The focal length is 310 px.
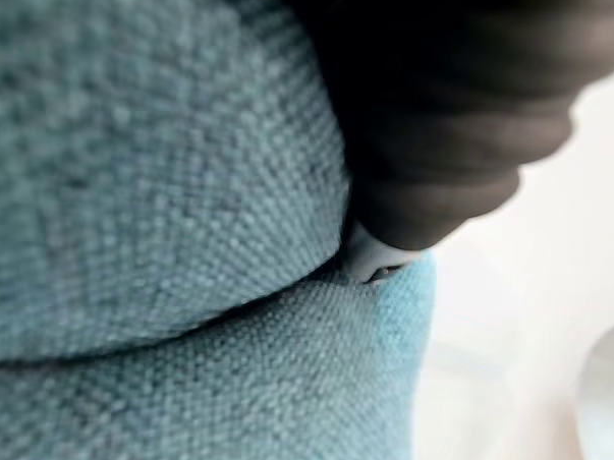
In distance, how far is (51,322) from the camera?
0.05 m

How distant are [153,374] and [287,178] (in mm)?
48

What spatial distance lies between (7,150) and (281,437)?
0.07 meters

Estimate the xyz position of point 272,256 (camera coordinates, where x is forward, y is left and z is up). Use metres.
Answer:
(0.067, 0.008, -0.006)

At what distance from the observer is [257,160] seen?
56mm

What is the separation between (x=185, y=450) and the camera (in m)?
0.06

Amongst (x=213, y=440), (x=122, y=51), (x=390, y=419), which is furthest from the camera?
(x=390, y=419)

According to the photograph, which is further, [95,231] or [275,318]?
[275,318]

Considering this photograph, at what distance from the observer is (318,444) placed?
74 mm

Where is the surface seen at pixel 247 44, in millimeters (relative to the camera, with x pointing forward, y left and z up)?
(49, 9, 29)

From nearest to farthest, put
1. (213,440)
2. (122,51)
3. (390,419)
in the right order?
(122,51)
(213,440)
(390,419)

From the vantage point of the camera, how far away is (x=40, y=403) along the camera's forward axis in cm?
5.2

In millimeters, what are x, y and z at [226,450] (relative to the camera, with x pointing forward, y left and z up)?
(63, 16, -45)

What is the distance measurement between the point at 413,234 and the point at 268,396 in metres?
0.05

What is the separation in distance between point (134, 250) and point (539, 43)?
0.07 metres

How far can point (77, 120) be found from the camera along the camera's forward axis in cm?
4.2

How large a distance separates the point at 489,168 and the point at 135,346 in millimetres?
78

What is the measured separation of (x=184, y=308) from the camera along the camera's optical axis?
63 mm

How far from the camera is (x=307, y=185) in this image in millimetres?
64

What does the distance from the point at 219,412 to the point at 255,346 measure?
0.048 feet

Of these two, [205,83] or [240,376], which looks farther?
[240,376]

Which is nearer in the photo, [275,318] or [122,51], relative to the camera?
[122,51]

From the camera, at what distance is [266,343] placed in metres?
0.07
